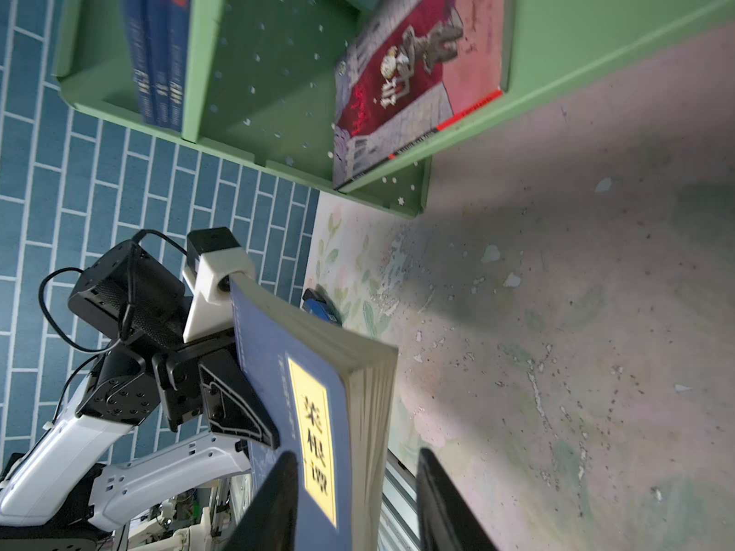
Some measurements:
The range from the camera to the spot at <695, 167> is 21.0 centimeters.
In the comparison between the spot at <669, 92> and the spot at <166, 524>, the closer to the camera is the spot at <669, 92>.
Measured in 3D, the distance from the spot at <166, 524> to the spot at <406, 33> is 144.0 centimeters.
